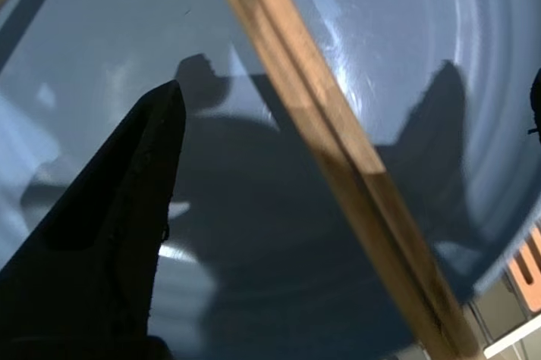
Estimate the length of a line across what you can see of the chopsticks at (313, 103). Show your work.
Physical size ≈ 1.6 cm
Opposite edges: (290, 117), (340, 89)
Apparent size = √((340 - 290)² + (117 - 89)²) = 57 px
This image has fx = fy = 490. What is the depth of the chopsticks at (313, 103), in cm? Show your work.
Depth = focal length × physical size / apparent size = 490 × 1.6 / 57 = 13.8 cm
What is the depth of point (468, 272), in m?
0.144
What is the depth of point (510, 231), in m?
0.144
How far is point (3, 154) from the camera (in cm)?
15.7
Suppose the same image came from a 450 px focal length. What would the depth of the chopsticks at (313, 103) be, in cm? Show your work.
Depth = focal length × physical size / apparent size = 450 × 1.6 / 57 = 12.6 cm
